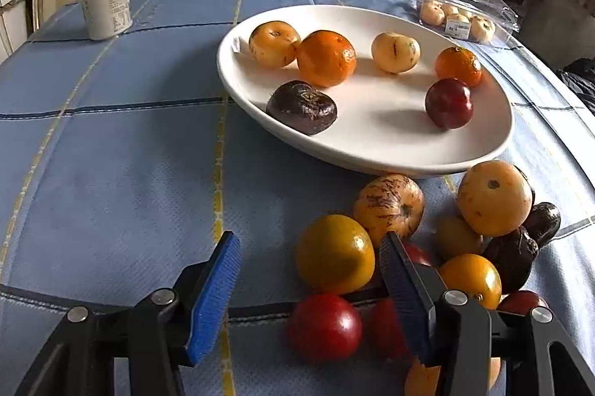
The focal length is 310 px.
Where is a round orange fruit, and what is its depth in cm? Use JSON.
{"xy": [335, 254], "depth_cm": 12.8}
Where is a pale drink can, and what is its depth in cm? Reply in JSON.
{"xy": [105, 2], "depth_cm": 26.9}
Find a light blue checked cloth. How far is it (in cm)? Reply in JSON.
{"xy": [84, 179], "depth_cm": 16.9}
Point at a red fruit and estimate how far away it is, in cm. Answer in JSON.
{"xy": [325, 327], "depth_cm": 11.0}
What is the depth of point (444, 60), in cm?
26.3
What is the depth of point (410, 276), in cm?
8.6
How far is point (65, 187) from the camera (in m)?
0.162
